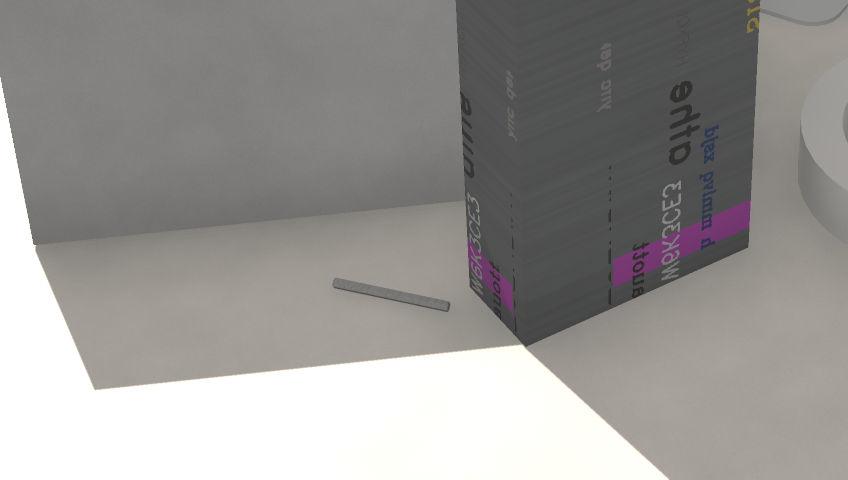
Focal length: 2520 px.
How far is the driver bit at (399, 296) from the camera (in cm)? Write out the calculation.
Physical span ≈ 4.3 cm
Endpoints: (333, 282), (449, 307)
Apparent span = √((449 - 333)² + (307 - 282)²) = 119 px
Distance = focal length × physical span / apparent span = 2520 × 4.3 / 119 = 91.1 cm
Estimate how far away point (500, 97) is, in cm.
79.9
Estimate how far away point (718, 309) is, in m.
0.868
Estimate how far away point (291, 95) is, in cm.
87.7
